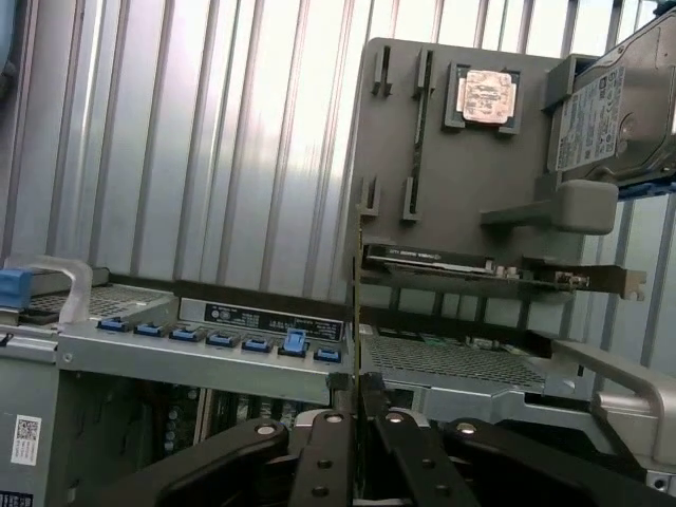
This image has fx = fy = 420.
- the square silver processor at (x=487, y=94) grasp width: 48 mm
